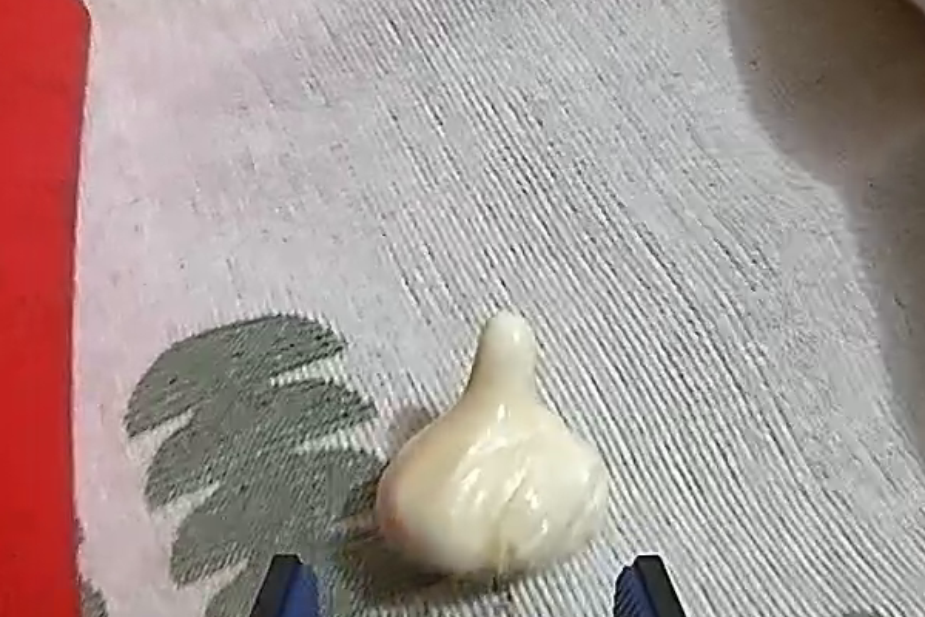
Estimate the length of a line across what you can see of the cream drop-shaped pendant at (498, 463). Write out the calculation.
Actual size ~ 3.0 cm
Edge pixels: (435, 418), (597, 534)
Apparent size = sqrt((597 - 435)**2 + (534 - 418)**2) = 199 px
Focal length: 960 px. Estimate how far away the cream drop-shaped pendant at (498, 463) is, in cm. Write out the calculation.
Distance from the camera = focal length * actual size / apparent size = 960 * 3.0 / 199 = 14.5 cm
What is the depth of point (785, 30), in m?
0.193
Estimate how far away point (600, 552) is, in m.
0.160
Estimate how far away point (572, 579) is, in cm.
15.9
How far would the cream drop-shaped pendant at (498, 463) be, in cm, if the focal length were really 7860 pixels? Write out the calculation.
Distance from the camera = focal length * actual size / apparent size = 7860 * 3.0 / 199 = 118.5 cm
